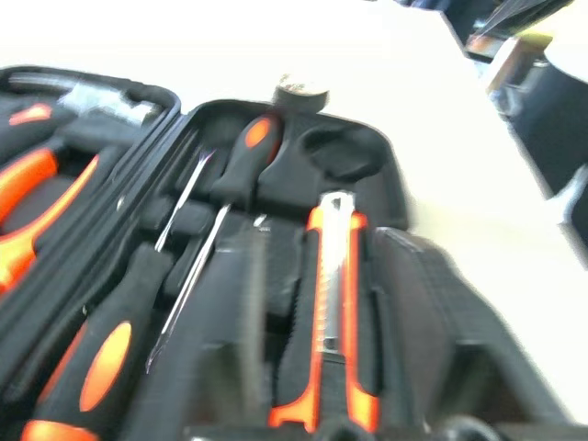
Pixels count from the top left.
Prompt: Need depth of the utility knife at pixel (331, 303) from the camera. I need it in mm. Answer in a sentence.
Response: Along the camera's viewing axis, the utility knife at pixel (331, 303) is 158 millimeters out.

Prompt: Depth of the point at (62, 344) from the viewer, in mm? Answer in a sentence.
Response: Along the camera's viewing axis, the point at (62, 344) is 128 millimeters out.

Prompt: What is the depth value of the point at (139, 133), in mm? Answer in a sentence.
Response: From the lens, the point at (139, 133) is about 220 millimeters away.

Prompt: Estimate the distance between the camera and the point at (462, 234). I need it in mm. Answer in a sentence.
Response: The distance from the camera to the point at (462, 234) is 219 millimeters.

Prompt: Tell me how far it is between the point at (62, 344) and the utility knife at pixel (331, 303). I need it in mm. Answer in a sentence.
Response: The vector from the point at (62, 344) to the utility knife at pixel (331, 303) has a length of 103 millimeters.

Prompt: How far is the point at (119, 97) from me, looking through this camera, in mm? Tell me briefly.
Response: The point at (119, 97) sits 251 millimeters from the camera.

Prompt: Give me the depth of the point at (28, 186). I need it in mm. Answer in a sentence.
Response: The distance from the camera to the point at (28, 186) is 180 millimeters.

